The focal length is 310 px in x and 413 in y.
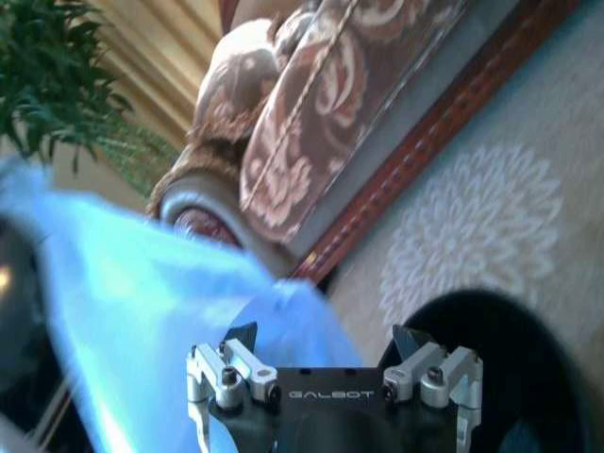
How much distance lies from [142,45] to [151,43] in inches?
2.81

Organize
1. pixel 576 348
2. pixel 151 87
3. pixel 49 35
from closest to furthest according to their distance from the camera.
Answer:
pixel 576 348, pixel 49 35, pixel 151 87

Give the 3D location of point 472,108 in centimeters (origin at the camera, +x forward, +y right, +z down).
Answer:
(71.6, 39.3, -22.0)

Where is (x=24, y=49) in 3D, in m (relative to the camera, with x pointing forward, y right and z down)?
(1.511, -1.391, -0.681)

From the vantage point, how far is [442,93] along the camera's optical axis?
72.4 cm

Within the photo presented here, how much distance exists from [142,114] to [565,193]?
2705mm

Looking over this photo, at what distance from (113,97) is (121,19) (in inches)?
23.07

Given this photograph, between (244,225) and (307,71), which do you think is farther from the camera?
(244,225)

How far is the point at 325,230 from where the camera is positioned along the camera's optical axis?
0.943 meters

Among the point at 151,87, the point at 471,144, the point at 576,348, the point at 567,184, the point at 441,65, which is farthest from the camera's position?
the point at 151,87

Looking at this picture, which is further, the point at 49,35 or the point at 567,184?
the point at 49,35

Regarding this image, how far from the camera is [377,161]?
0.819 m

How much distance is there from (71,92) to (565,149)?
2153 mm

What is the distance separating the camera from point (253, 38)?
1112 millimetres

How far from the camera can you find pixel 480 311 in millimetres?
348

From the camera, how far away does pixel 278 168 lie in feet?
2.557

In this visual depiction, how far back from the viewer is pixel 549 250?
1.746 ft

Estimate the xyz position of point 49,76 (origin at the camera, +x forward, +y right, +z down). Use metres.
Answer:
(1.600, -1.344, -0.616)

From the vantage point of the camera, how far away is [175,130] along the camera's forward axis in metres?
2.563

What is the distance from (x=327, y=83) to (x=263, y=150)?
213 millimetres

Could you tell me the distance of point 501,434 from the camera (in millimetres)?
408

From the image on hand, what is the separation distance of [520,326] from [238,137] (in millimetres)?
770

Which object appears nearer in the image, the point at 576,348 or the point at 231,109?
the point at 576,348
